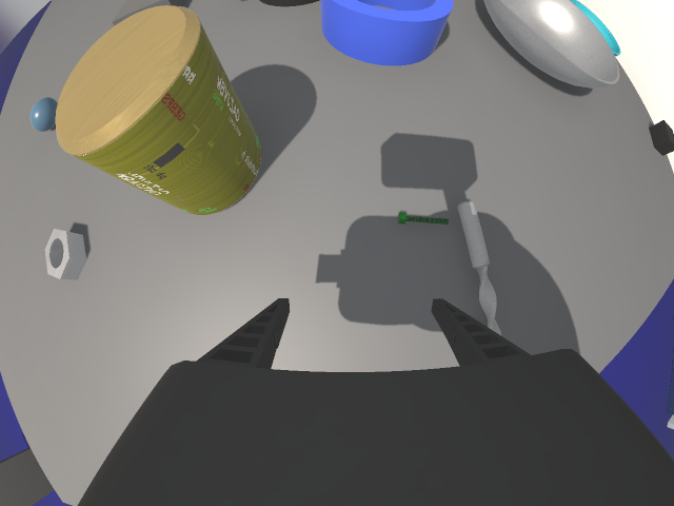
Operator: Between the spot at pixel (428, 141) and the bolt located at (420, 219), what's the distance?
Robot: 5.9 centimetres
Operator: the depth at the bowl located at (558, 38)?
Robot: 18.4 centimetres
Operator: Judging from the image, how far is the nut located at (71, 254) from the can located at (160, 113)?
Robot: 17.4 centimetres
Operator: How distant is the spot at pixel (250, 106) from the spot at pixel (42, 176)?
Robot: 25.5 centimetres
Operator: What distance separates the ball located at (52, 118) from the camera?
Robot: 16.1 centimetres
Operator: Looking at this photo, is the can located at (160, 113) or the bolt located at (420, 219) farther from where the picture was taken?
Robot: the bolt
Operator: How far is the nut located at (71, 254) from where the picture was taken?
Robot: 14.6 centimetres
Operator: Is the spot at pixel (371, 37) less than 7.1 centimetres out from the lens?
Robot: no
